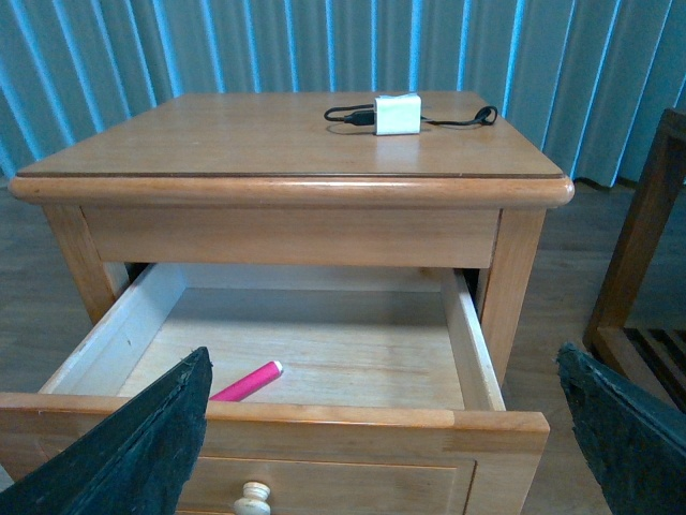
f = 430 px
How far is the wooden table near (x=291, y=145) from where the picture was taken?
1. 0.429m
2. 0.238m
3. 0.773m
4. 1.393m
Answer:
1. 0.429m
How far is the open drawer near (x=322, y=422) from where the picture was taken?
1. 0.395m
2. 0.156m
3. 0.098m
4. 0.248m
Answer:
4. 0.248m
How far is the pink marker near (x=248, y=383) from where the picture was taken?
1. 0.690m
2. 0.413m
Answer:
2. 0.413m
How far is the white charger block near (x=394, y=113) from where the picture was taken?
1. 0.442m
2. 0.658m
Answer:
1. 0.442m
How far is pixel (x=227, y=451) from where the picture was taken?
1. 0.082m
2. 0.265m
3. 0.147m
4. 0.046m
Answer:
2. 0.265m
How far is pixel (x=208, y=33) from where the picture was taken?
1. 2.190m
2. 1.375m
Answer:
2. 1.375m
